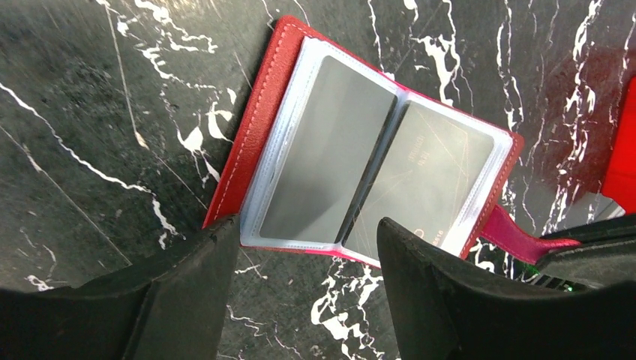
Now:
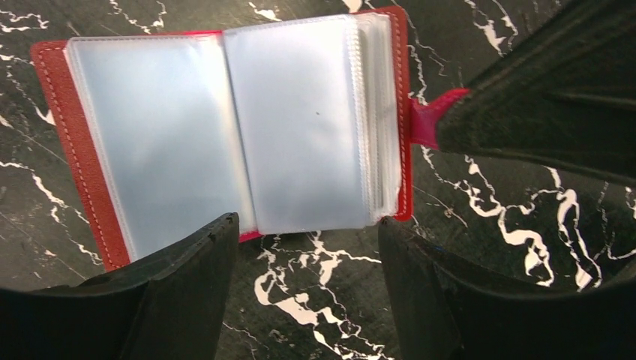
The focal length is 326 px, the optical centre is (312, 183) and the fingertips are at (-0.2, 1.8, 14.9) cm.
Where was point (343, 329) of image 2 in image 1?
[362, 341]
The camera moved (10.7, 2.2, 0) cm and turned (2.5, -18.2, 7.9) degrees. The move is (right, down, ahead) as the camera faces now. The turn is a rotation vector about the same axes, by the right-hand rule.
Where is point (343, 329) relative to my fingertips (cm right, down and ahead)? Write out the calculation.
Match in image 1: (362, 341)
Lens distortion: small
Corrected for the turn = (362, 341) rotated by (-2.5, 18.2, -7.9) degrees = (507, 362)
Disparity in x = 507 - 343 = 164 px
Pixels from centre = 507 - 312 = 195 px
Depth = (focal length * move right - pixels from centre * move ahead) / disparity = (326 * 10.7 - 195 * 0) / 164 = (3488.2 - 0) / 164 = 3488.2 / 164 = 21.3 cm
Right of the camera: about 2.1 cm
Down from the camera: about 9.7 cm
Offset = (right, down, depth) - fingertips = (2.1, 9.7, 21.3) - (-0.2, 1.8, 14.9) = (2.3, 7.9, 6.4) cm
Would the fingertips close on that exact spot? no
